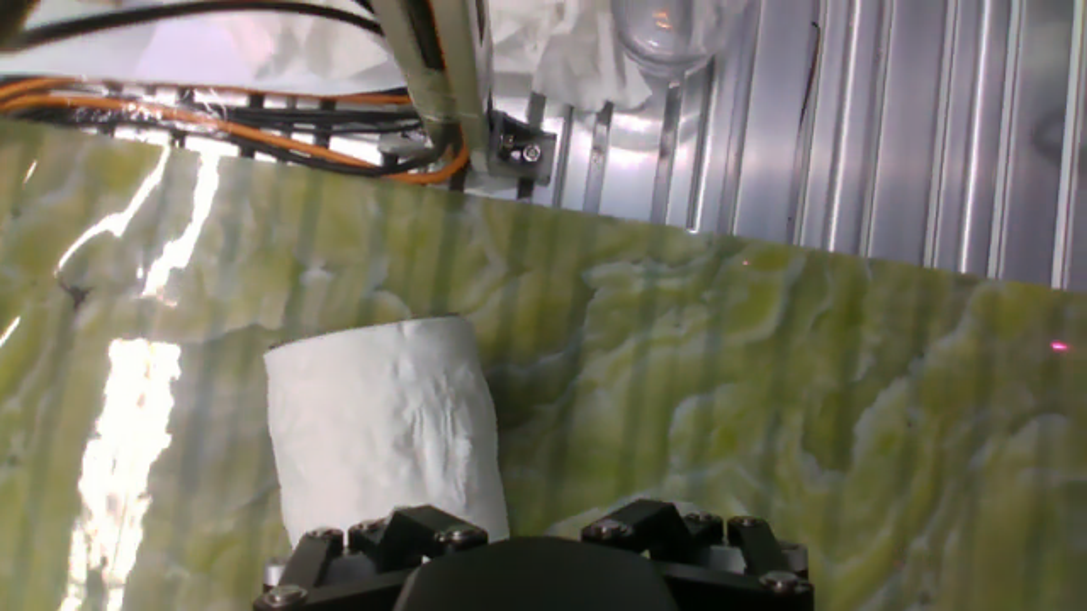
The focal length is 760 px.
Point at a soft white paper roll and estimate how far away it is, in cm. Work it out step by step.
Pixel: (382, 426)
Opposite edges: (273, 451), (494, 425)
Apparent size = √((494 − 273)² + (451 − 425)²) = 223 px
True size ≈ 9.7 cm
Depth = focal length × true size / apparent size = 760 × 9.7 / 223 = 33.1 cm
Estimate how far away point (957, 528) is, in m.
0.432
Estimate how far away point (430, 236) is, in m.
0.442
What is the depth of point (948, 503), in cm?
43.3
